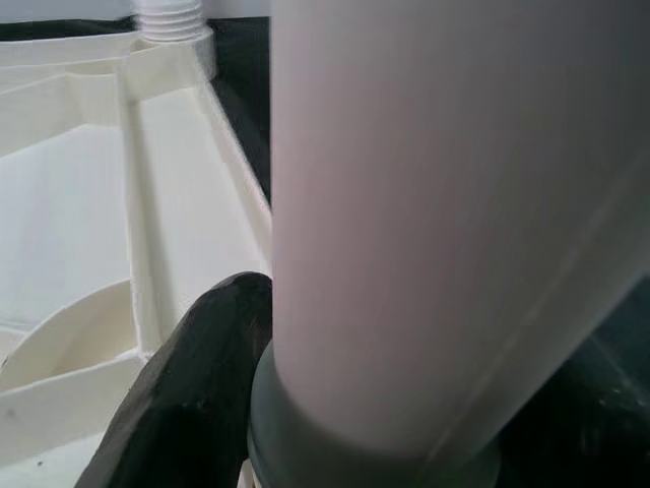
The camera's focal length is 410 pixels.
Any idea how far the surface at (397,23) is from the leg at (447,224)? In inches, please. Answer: I get 0.9 inches.
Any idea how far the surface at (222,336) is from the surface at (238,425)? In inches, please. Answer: I get 0.5 inches.
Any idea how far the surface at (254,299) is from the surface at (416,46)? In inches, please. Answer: I get 1.9 inches.
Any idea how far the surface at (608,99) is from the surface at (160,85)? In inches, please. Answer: I get 13.4 inches.
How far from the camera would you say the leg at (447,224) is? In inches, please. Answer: Estimated at 1.9 inches.
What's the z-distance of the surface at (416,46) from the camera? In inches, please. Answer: Estimated at 1.6 inches.
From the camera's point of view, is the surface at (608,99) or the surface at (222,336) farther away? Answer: The surface at (222,336) is the farther one.
